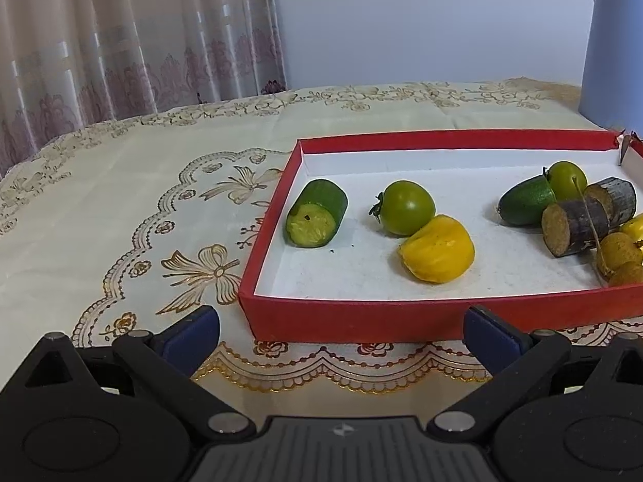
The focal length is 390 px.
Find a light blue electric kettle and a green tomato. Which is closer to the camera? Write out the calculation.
Light blue electric kettle: pixel (640, 54), depth ≈ 33.3 cm
Green tomato: pixel (406, 208), depth ≈ 23.2 cm
Comparison: 23.2 < 33.3
Closer: green tomato
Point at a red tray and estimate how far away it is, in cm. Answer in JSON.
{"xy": [346, 322], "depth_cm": 17.1}
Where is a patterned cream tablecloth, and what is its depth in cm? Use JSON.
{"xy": [88, 225], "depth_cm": 30.0}
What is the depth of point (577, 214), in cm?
20.1
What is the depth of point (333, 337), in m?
0.179
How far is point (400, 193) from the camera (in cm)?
23.5
